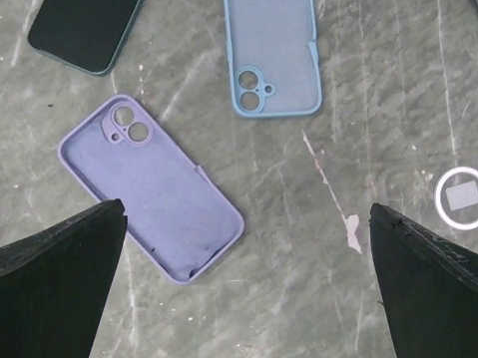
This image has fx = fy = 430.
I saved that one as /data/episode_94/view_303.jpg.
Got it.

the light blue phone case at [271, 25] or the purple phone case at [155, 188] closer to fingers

The purple phone case

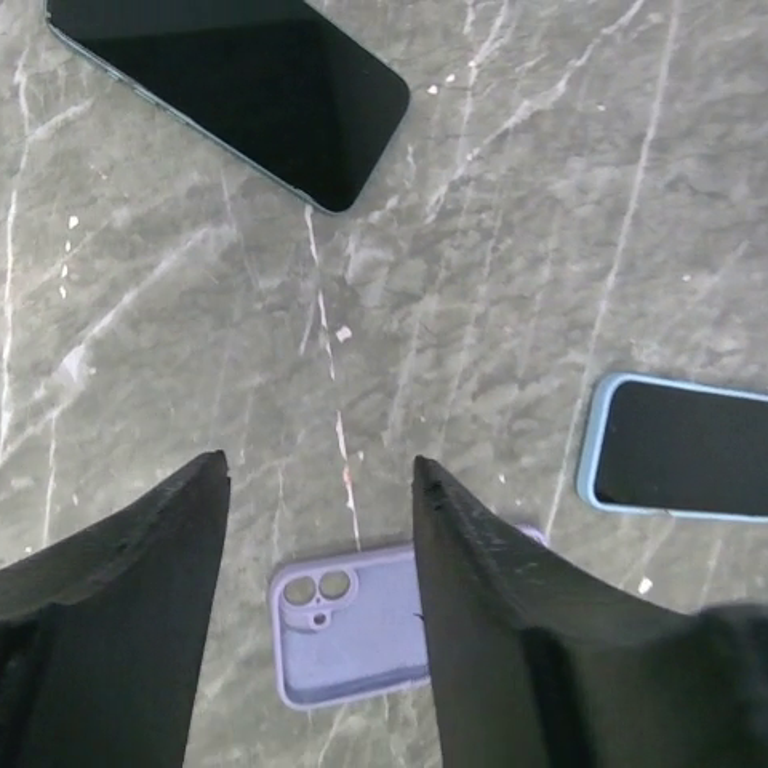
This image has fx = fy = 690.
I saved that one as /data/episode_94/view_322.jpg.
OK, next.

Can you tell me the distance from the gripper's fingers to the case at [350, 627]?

Approximately 23.0 cm

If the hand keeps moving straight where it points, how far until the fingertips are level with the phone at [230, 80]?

Approximately 20.3 cm

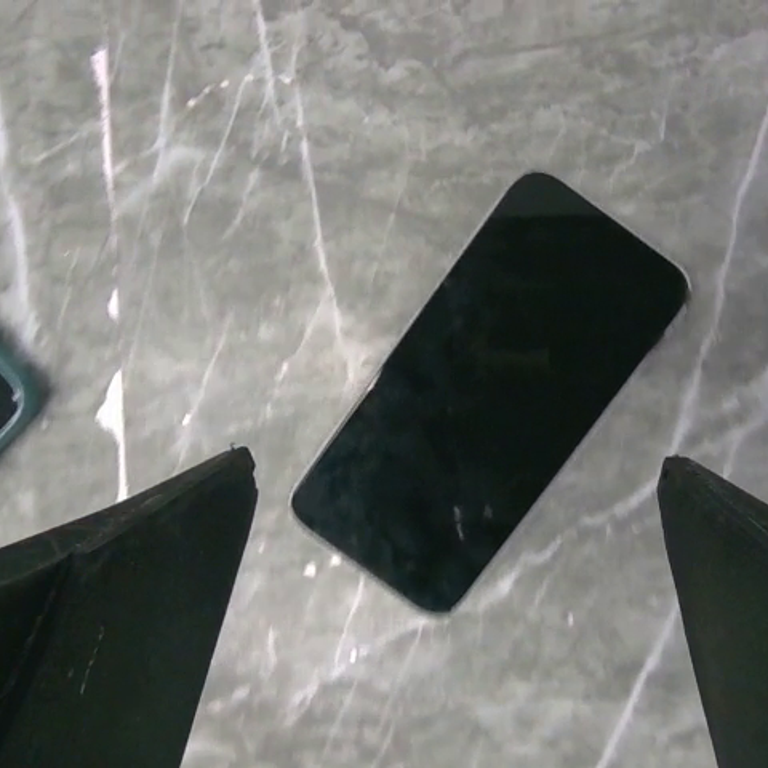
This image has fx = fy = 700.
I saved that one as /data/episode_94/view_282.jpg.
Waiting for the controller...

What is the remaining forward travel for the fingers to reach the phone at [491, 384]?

Approximately 6.9 cm

